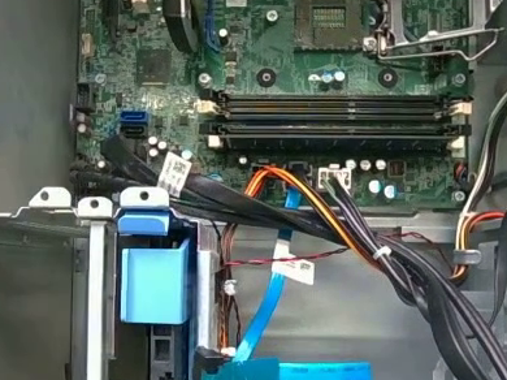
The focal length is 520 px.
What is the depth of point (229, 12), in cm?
32.7
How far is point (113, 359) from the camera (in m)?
0.188
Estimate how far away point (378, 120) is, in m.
0.312
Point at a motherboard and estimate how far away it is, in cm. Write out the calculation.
Position in the image: (230, 60)
Edge pixels: (78, 73), (469, 73)
Size in pixels = 469 − 78 = 391 px
True size ≈ 24.6 cm
Distance = focal length × true size / size in pixels = 520 × 24.6 / 391 = 32.7 cm
